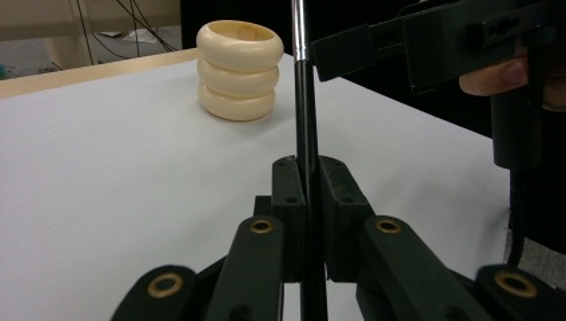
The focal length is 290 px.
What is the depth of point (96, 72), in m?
0.451
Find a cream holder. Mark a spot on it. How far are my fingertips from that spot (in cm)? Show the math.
Where the fingertips would meet: pixel (307, 179), depth ~ 11.4 cm
Cream holder: pixel (240, 47), depth ~ 30.9 cm
Ahead = object depth - fingertip depth = 30.9 - 11.4 = 19.5 cm
Right of the fingertips ~ -5.4 cm
Down from the fingertips ~ -12.8 cm
Total distance = sqrt(ahead**2 + right**2 + down**2) = sqrt(19.5**2 + (-5.4)**2 + (-12.8)**2) = 23.9 cm
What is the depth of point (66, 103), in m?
0.338
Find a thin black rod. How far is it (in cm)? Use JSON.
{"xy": [313, 284], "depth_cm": 8.0}
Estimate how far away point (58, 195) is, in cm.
23.6
